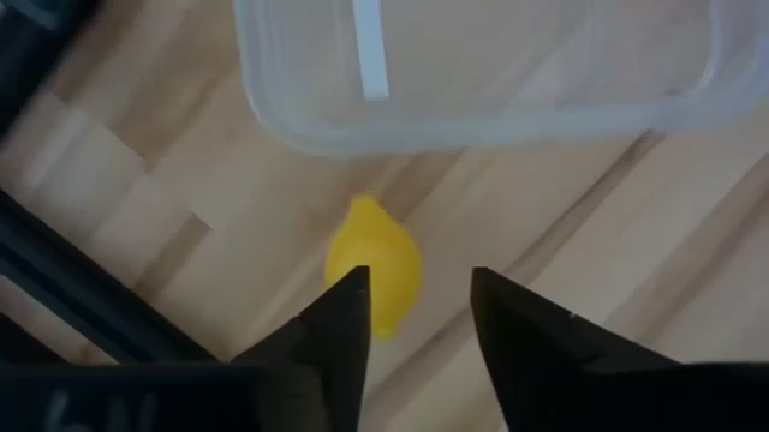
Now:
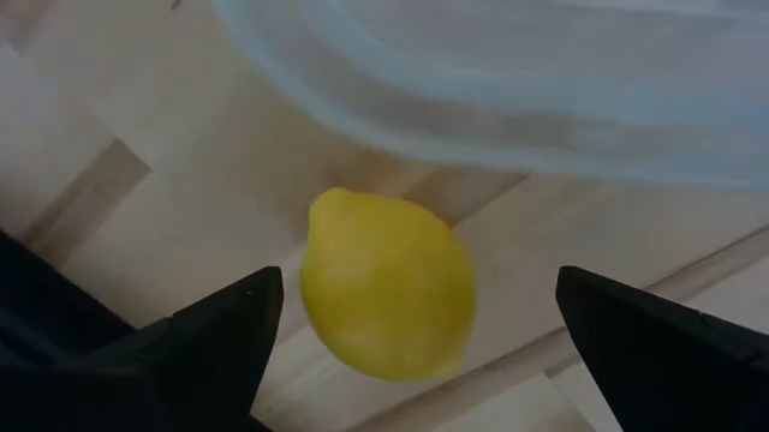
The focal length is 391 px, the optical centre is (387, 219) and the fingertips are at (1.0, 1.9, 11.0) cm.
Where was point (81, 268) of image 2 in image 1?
[167, 301]
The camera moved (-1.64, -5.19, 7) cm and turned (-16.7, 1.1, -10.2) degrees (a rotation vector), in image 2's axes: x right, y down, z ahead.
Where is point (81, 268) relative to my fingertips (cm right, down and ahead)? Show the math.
In image 1: (167, 301)
Lens distortion: small
With the camera's turn undone = (167, 301) rotated by (16.7, -1.1, 10.2) degrees = (157, 145)
Parallax in y = 145 - 268 = -123 px
Pixels from centre = 145 - 219 = -74 px
Depth = (focal length * move down - pixels from centre * move ahead) / parallax = (391 * (-5.19) - (-74) * 7) / (-123) = (-2029.29 - (-518)) / (-123) = -1511.29 / (-123) = 12.3 cm
Right of the camera: about -9.8 cm
Down from the camera: about 1.6 cm
From the fingertips = (right, down, depth) - fingertips = (-9.8, 1.6, 12.3) - (1.0, 1.9, 11.0) = (-10.8, -0.3, 1.3) cm
Would closing now pinch that exact spot? no
